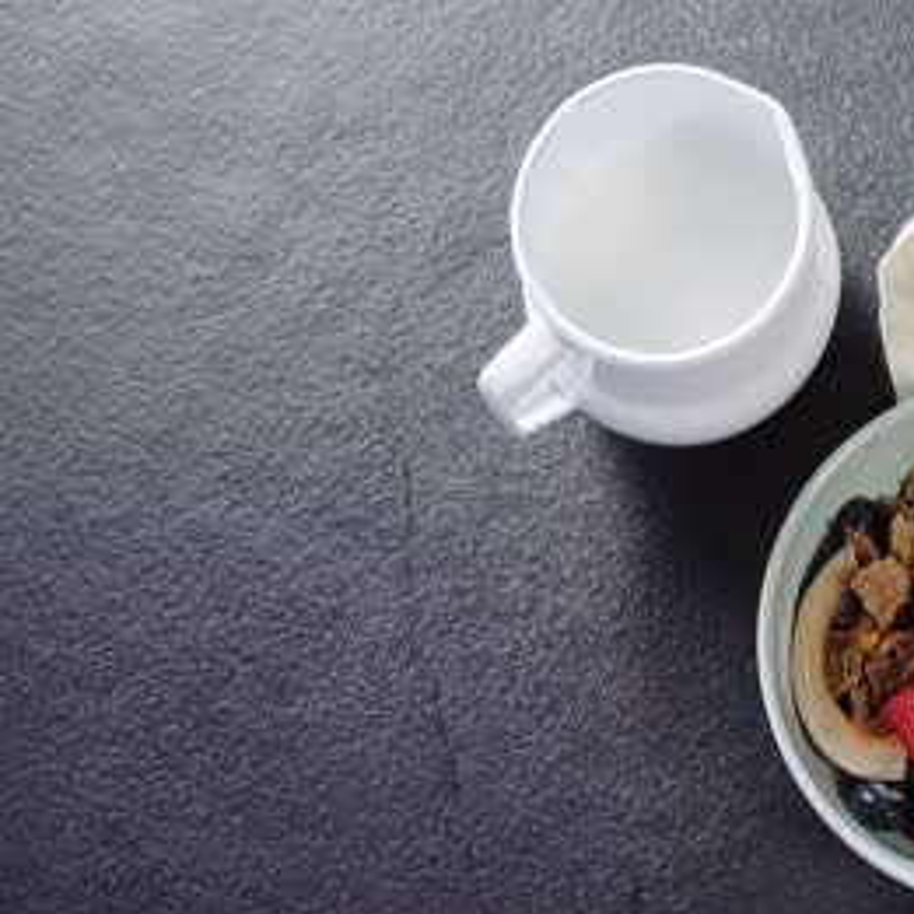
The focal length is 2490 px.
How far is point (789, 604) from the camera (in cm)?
73.7
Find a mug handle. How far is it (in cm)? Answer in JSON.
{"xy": [530, 379], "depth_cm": 74.0}
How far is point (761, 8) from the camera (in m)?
0.85
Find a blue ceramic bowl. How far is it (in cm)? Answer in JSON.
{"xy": [884, 481], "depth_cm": 75.6}
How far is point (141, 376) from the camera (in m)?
0.84
